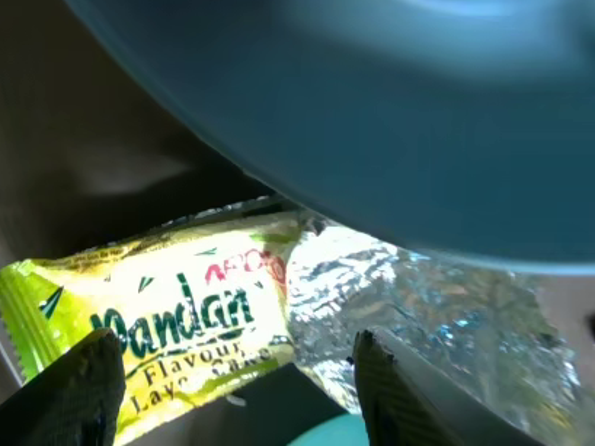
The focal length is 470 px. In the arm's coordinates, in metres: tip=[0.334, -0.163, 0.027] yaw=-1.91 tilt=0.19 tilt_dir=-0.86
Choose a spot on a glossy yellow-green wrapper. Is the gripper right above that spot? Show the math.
Glossy yellow-green wrapper: at (184, 286)
Where the gripper would land: (224, 314)
Gap right in the picture ≈ -0.010 m
Gap up in the picture ≈ 0.007 m
Picture right, in the arm's axes = (cos(yaw), sin(yaw)) = (cos(-1.91), sin(-1.91)) = (-0.333, -0.943)
Picture up, in the arm's axes = (-sin(yaw), cos(yaw)) = (0.943, -0.333)
Move = gap right × picture right + gap up × picture up = -0.010 × (-0.333, -0.943) + 0.007 × (0.943, -0.333) = (0.010, 0.007) m
New position = tip + move = (0.334, -0.163) + (0.010, 0.007) = (0.344, -0.156) m
Length of the move = √(0.010² + 0.007²) = 0.012 m
Lined up (within 0.02 m)? 0.012 < 0.02, so yes
